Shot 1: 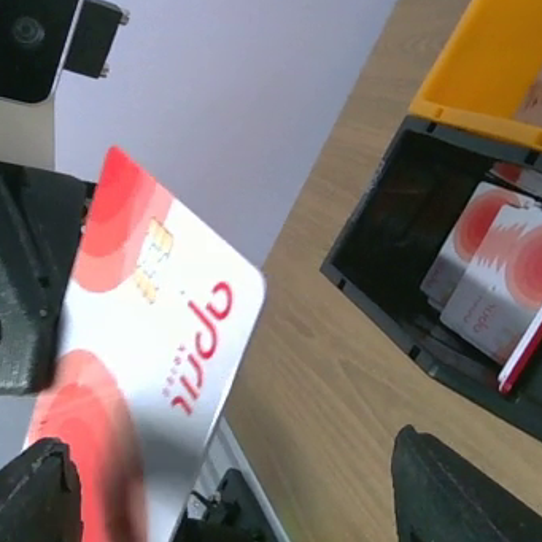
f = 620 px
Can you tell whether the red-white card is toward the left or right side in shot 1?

left

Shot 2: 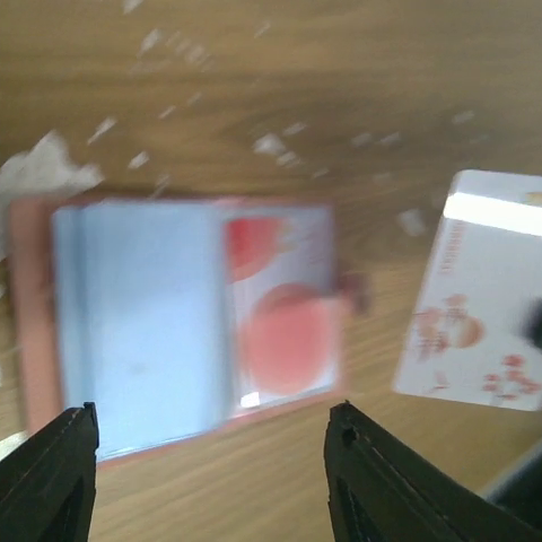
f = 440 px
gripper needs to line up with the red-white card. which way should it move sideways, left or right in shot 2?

right

